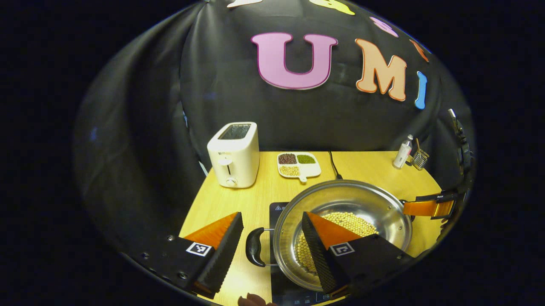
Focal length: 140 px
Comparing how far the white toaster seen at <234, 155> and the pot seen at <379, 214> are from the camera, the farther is the white toaster.
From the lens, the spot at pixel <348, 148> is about 0.584 m away.
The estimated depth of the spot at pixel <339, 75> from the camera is 0.366 m.
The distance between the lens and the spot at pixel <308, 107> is 0.470 m.
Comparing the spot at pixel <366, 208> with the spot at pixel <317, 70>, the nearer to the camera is the spot at pixel <366, 208>.
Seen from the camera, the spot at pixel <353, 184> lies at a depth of 0.239 m.
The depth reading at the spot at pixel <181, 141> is 0.489 m.
